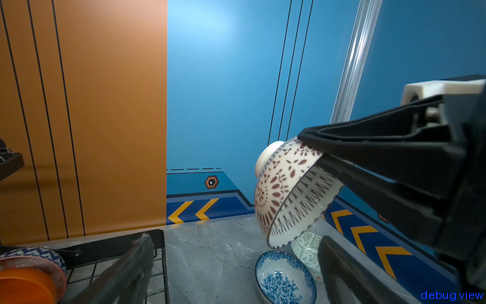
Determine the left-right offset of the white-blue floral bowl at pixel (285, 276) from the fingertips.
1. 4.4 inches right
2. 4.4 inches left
1.
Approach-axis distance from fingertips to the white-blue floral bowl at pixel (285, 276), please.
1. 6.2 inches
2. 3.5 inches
1.
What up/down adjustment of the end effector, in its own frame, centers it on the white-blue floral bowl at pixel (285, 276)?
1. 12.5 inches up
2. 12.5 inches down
2.
